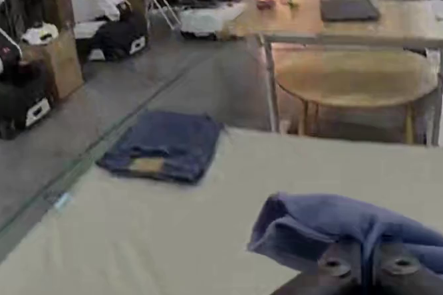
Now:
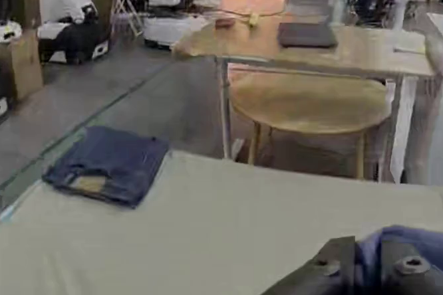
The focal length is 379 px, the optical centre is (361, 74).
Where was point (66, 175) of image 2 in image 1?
[123, 159]
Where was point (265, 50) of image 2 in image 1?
[309, 26]
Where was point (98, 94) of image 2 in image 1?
[139, 89]
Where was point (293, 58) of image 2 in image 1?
[338, 32]
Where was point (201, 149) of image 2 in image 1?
[254, 127]
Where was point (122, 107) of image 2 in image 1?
[162, 99]
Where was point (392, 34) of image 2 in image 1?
[432, 5]
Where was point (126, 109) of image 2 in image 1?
[169, 99]
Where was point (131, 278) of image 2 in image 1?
[198, 253]
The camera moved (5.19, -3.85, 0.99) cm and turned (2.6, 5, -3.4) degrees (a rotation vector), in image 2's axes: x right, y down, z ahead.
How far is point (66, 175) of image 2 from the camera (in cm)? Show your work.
Same point in image 1: (123, 159)
Lens distortion: too large to triangulate
Estimated depth ≈ 68.8 cm
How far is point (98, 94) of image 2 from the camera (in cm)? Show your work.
Same point in image 1: (139, 89)
Lens distortion: too large to triangulate
Estimated depth ≈ 234.1 cm
